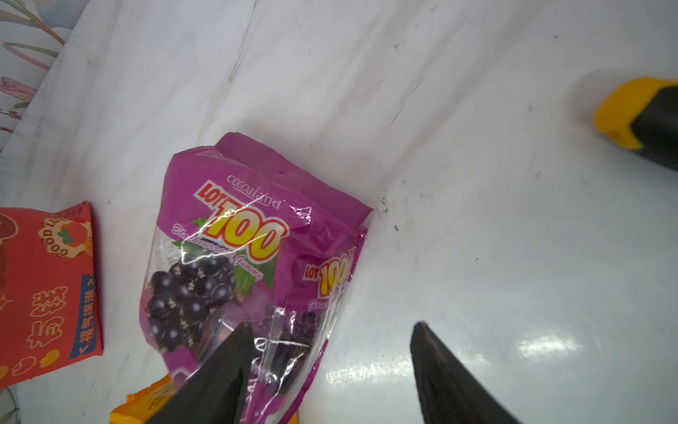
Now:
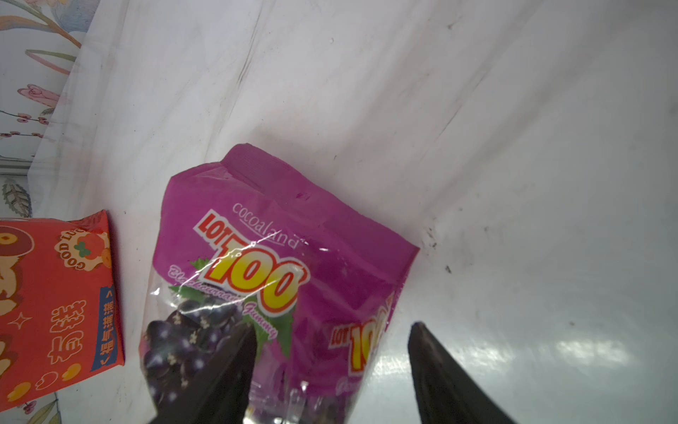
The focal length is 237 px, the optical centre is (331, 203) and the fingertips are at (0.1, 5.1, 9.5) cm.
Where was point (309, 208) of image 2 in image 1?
[289, 180]
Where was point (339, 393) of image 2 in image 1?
[310, 310]
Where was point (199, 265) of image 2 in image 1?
[199, 223]
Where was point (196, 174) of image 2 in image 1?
[195, 153]
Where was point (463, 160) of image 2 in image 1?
[406, 145]
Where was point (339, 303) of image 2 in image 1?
[312, 248]
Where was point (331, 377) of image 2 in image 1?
[304, 299]
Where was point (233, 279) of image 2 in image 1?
[227, 235]
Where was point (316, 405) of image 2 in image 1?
[292, 317]
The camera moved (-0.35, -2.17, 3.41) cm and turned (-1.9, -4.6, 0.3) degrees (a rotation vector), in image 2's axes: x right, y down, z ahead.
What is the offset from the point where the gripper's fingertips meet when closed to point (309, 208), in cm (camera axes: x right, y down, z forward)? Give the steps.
Same point in image 1: (289, 180)
Lens distortion: small
Without the rotation = (289, 180) rotated by (1.9, 4.6, -0.3) degrees = (308, 172)
Shift in y = 172 - 208 = -36 px
Pixels from centre = 172 - 203 = -31 px
Depth = (focal length * move down - pixels from centre * move ahead) / shift = (237 * (-2.17) - (-31) * 3.41) / (-36) = (-514.29 - (-105.71)) / (-36) = -408.58 / (-36) = 11.3 cm
Right of the camera = (x - centre x) * depth / focal length = (309 - 331) * 11.3 / 237 = -1.0 cm
Down from the camera = (y - centre y) * depth / focal length = (208 - 203) * 11.3 / 237 = 0.2 cm
From the fingertips = (right, down, depth) - fingertips = (-1.0, 0.2, 11.3) - (0.1, 5.1, 9.5) = (-1.1, -4.9, 1.8) cm
Between the fingers? no
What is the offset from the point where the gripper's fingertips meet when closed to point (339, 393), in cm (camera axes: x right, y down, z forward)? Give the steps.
Same point in image 1: (310, 310)
Lens distortion: small
Without the rotation = (310, 310) rotated by (1.9, 4.6, -0.3) degrees = (330, 300)
Shift in y = 300 - 393 = -93 px
Pixels from centre = 300 - 203 = 97 px
Depth = (focal length * move down - pixels from centre * move ahead) / shift = (237 * (-2.17) - 97 * 3.41) / (-93) = (-514.29 - 330.77) / (-93) = -845.06 / (-93) = 9.1 cm
Right of the camera ≈ 0.3 cm
Down from the camera ≈ 6.8 cm
From the fingertips = (right, down, depth) - fingertips = (0.3, 6.8, 9.1) - (0.1, 5.1, 9.5) = (0.2, 1.7, -0.4) cm
Between the fingers? maybe
